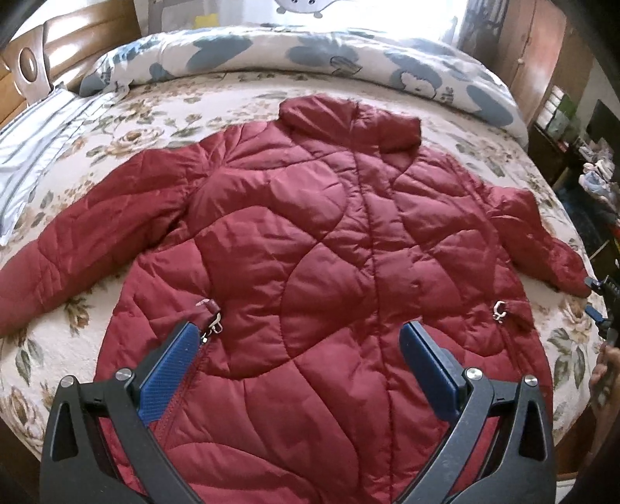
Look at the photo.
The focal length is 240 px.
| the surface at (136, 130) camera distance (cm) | 38 |
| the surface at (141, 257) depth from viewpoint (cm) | 20 |
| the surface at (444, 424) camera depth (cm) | 13 |
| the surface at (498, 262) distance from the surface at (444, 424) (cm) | 22 |
